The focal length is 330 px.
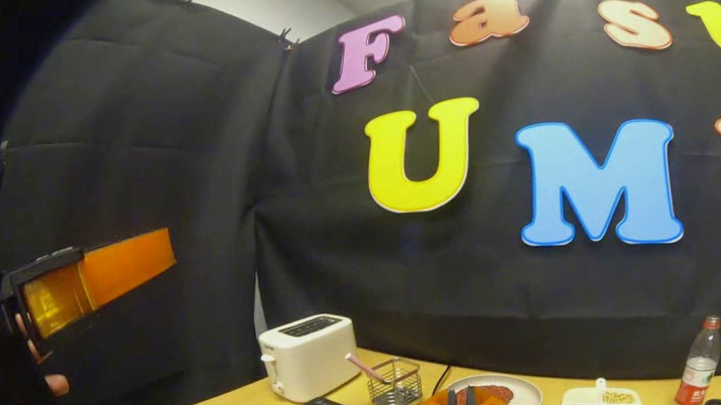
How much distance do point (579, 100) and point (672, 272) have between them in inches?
18.95

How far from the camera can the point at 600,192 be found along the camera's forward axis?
0.528 meters

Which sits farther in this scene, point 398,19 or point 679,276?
point 398,19

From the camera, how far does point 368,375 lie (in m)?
0.515

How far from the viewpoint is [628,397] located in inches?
13.17

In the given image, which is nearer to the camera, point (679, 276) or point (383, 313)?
point (679, 276)

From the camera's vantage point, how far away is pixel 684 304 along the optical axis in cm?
36.8

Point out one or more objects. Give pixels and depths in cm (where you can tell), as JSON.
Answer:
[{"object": "white toaster", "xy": [305, 356], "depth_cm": 56.2}, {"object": "plate", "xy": [504, 395]}, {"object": "plastic bottle", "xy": [696, 369], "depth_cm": 23.2}, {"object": "small wire basket", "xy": [394, 385]}]

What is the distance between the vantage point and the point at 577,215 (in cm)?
55.6

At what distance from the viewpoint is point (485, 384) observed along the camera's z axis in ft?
1.748

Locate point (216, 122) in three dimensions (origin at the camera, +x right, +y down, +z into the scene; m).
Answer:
(-0.657, -0.416, 1.309)

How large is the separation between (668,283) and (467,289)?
17.93 inches

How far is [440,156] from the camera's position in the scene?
79.7cm

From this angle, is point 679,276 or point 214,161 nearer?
point 679,276

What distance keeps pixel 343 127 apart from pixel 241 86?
0.664 metres

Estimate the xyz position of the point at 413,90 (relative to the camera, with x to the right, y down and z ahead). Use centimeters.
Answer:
(13.2, -37.3, 89.0)

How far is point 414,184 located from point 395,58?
1.653 feet

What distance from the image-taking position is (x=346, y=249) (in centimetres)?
92.5
